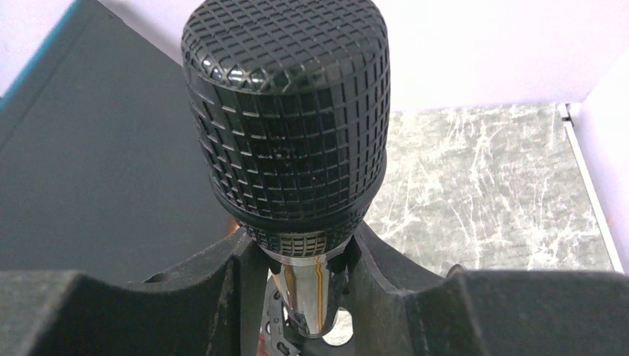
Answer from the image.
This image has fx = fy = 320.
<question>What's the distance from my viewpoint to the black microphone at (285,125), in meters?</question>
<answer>0.061 m</answer>
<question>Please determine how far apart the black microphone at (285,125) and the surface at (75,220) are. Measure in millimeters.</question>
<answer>382 mm</answer>
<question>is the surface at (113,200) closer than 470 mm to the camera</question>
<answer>Yes</answer>
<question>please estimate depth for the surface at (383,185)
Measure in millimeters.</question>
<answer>512 mm</answer>
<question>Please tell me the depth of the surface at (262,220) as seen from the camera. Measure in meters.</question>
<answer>0.081 m</answer>
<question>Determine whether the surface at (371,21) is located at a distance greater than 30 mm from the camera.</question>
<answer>Yes</answer>
